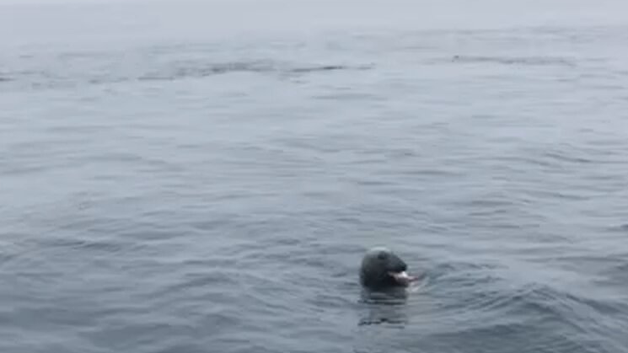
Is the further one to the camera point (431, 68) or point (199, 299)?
point (431, 68)

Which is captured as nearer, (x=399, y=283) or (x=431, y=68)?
(x=399, y=283)

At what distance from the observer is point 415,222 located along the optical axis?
2458 cm

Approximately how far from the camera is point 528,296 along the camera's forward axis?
61.3 ft

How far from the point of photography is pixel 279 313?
18497 millimetres

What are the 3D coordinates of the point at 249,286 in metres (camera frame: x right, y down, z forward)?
(-1.31, 2.24, 20.10)

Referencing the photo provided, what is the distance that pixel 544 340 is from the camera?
16.8 metres

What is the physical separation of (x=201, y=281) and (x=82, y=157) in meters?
16.0

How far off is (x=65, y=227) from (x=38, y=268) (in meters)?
3.51

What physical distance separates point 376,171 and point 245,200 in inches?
212

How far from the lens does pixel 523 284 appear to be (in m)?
19.4

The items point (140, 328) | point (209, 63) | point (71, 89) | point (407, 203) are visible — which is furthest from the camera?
point (209, 63)

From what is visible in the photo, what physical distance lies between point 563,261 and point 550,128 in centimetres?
1898

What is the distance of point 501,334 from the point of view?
17.0 m

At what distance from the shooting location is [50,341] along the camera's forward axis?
17.3 meters

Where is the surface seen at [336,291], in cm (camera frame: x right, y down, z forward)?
(45, 231, 1968)

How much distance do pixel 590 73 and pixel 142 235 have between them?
1575 inches

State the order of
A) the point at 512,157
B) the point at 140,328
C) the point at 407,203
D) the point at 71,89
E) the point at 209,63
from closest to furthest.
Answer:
the point at 140,328
the point at 407,203
the point at 512,157
the point at 71,89
the point at 209,63

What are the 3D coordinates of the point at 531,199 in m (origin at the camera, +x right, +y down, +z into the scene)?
(5.96, 0.63, 27.10)

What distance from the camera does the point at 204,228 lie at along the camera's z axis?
2490 cm

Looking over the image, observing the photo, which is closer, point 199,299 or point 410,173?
point 199,299

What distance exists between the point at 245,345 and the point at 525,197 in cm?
1275

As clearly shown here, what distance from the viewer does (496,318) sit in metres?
17.8
